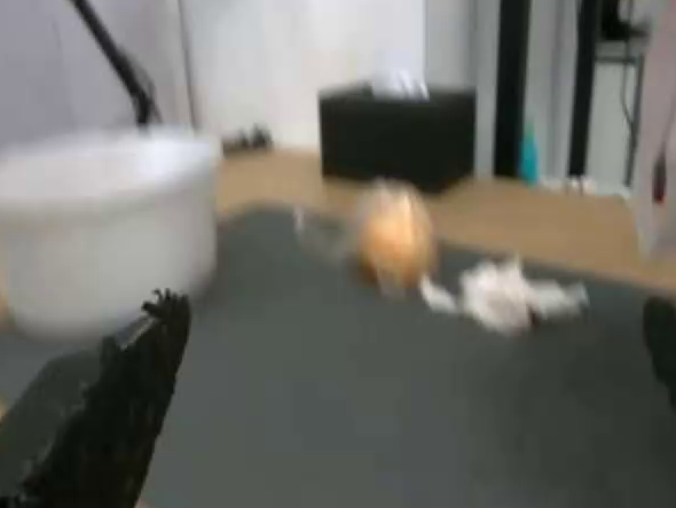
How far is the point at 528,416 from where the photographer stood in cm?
35.5

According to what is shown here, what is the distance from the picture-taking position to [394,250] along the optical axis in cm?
52.6

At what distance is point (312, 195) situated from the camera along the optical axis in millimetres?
813

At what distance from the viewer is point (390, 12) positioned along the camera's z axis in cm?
89.2

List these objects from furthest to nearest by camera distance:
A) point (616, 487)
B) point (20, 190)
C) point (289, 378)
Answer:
point (20, 190) → point (289, 378) → point (616, 487)

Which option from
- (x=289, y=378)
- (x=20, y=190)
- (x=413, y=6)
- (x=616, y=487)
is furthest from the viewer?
(x=413, y=6)

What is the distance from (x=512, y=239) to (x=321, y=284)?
23.0 centimetres

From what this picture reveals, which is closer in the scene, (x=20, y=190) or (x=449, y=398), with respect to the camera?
(x=449, y=398)

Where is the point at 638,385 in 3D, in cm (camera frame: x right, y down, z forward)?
(21.0, 6.9, 37.1)

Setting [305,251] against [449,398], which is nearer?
[449,398]

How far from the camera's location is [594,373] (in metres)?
0.390

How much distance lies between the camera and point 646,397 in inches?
14.20

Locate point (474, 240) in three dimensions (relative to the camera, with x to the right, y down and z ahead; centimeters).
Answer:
(15.8, -1.1, 63.3)

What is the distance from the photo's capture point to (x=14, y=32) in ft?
4.245

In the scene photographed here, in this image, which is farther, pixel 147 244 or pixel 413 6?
pixel 413 6

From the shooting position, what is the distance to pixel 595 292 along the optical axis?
0.495 m

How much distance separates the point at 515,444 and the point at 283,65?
0.807 meters

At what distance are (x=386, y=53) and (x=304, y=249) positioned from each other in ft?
1.240

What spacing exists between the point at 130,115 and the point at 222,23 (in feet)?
0.967

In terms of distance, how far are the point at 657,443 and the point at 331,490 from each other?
0.653ft

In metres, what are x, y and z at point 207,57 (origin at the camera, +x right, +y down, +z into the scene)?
(-0.251, -0.285, 1.146)

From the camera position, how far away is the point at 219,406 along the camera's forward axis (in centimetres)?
40.0

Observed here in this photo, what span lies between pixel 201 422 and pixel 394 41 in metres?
0.639
